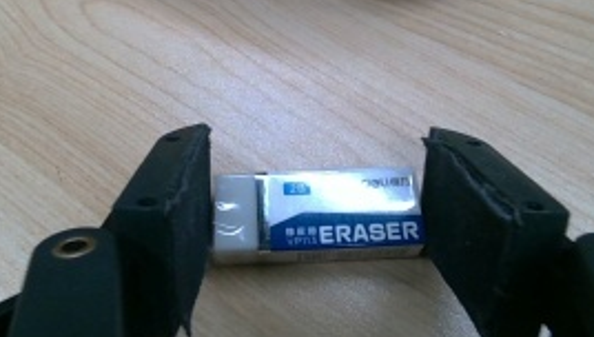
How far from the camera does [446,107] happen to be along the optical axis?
0.415 ft

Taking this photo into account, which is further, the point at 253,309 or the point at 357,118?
the point at 357,118

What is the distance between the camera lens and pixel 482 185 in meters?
0.076

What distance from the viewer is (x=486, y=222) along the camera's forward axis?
0.240 ft

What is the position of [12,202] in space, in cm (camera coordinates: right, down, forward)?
(-6.8, 0.8, 11.2)

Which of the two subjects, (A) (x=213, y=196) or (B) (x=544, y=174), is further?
(B) (x=544, y=174)

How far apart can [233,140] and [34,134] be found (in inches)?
2.02

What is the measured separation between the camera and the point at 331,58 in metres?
0.132

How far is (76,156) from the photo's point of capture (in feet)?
0.385

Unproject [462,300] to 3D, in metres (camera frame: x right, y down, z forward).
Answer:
(0.027, 0.021, 0.081)

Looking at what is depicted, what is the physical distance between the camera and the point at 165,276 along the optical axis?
0.068 metres

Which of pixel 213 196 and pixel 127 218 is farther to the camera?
pixel 213 196

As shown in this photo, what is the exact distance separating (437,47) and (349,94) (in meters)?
0.030

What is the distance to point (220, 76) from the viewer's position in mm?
129

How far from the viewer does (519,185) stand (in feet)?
0.241

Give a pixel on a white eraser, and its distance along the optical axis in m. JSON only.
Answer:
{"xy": [318, 216], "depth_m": 0.090}

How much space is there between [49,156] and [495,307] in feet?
0.340

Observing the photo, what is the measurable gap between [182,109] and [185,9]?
0.035 metres
